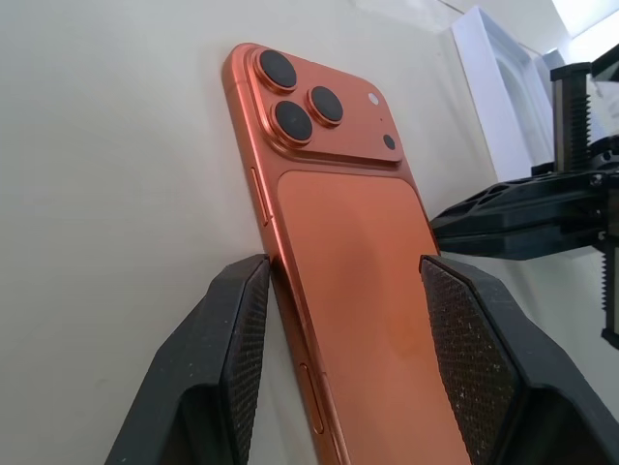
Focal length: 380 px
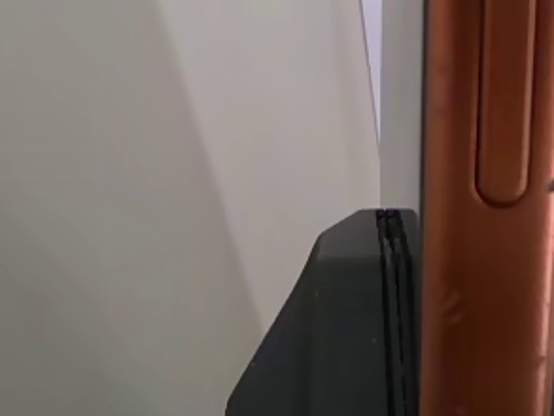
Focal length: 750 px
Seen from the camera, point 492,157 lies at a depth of 5.4 centimetres.
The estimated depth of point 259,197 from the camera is 18.2 centimetres.
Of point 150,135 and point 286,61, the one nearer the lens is point 150,135.
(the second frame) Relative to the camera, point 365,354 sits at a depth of 6.8 centimetres.
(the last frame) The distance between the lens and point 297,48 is 22.6 centimetres.
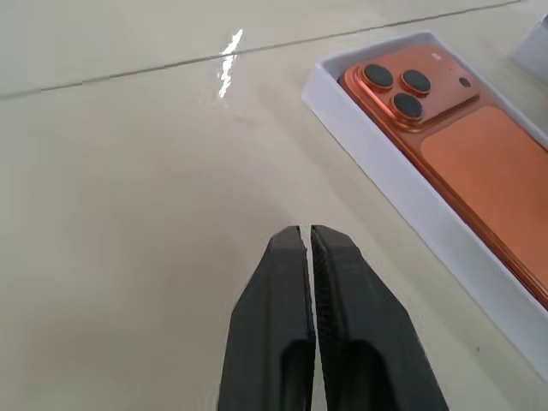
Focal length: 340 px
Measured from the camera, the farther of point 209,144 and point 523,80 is point 523,80.
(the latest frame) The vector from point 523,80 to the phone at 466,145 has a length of 16.8 centimetres.
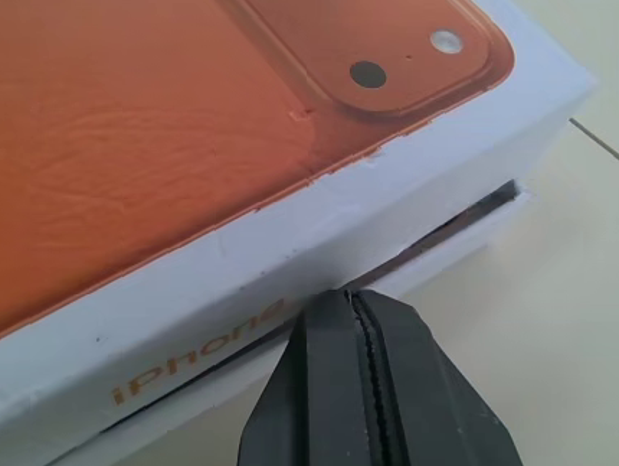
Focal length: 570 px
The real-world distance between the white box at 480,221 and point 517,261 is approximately 3.0 centimetres.
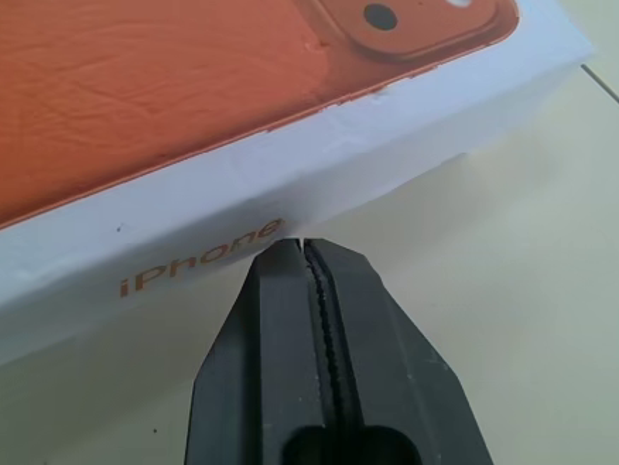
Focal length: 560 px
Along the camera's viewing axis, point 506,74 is 10.9 centimetres out.
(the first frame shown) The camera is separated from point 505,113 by 25.0 centimetres.
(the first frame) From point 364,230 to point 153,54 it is 8.4 centimetres.
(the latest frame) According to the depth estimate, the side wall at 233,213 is 8.5 centimetres from the camera.
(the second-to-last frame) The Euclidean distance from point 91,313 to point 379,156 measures 5.0 centimetres.
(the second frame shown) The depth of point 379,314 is 7.0 centimetres.
